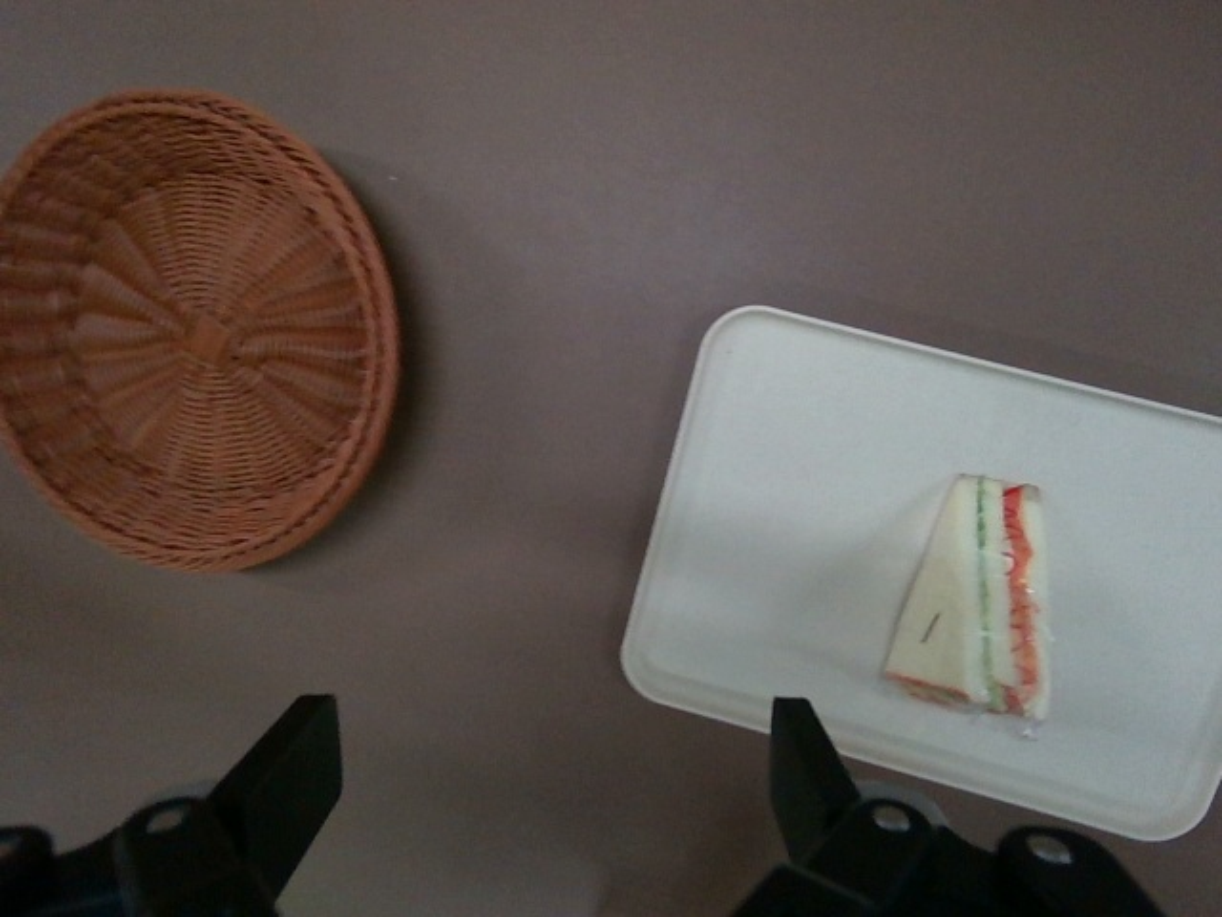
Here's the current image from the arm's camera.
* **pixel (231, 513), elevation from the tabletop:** 21 mm.
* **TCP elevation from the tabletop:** 323 mm.
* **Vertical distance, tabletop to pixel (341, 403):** 16 mm.
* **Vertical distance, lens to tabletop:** 475 mm.
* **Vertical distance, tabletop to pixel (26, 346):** 32 mm.
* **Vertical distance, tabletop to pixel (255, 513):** 25 mm.
